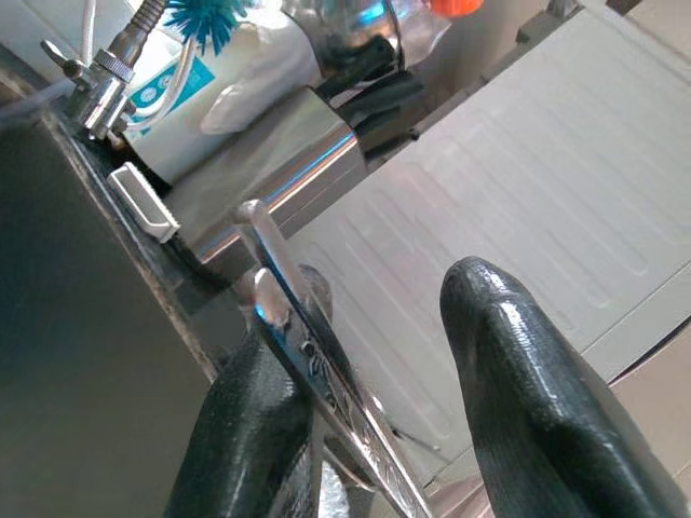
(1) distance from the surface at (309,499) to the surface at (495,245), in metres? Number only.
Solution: 0.727
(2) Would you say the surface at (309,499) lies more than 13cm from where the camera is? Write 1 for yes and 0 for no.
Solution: 0
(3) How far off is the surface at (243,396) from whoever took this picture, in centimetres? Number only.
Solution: 6.1
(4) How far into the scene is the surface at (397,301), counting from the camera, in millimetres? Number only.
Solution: 745
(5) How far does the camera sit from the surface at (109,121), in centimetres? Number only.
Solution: 30.4
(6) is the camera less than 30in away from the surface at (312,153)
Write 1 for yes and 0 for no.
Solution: 1
